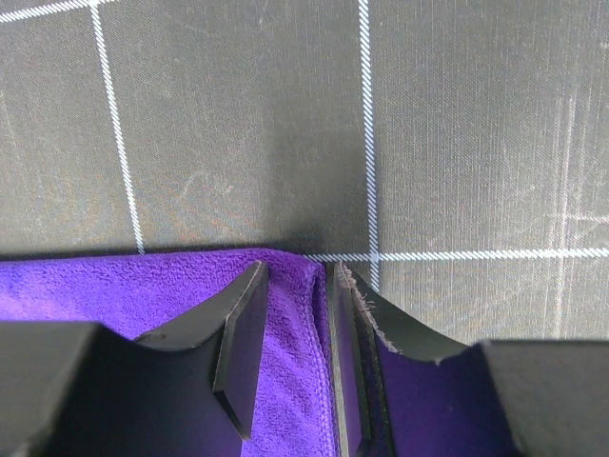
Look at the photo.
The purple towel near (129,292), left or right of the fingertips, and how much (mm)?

78mm left

